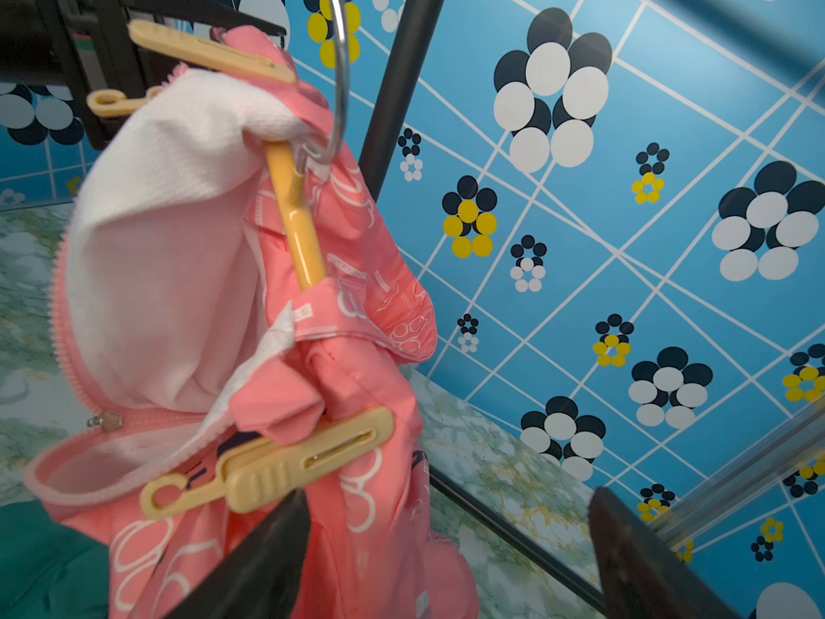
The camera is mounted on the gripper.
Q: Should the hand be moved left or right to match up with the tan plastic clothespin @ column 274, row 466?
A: left
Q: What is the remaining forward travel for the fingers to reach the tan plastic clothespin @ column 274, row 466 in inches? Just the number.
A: 0.6
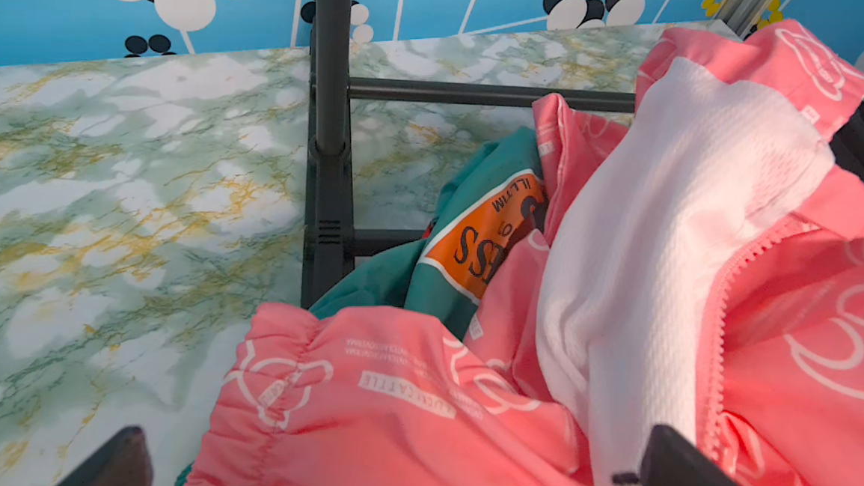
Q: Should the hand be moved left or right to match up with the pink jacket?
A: right
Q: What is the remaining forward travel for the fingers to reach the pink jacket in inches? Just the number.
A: 3.2
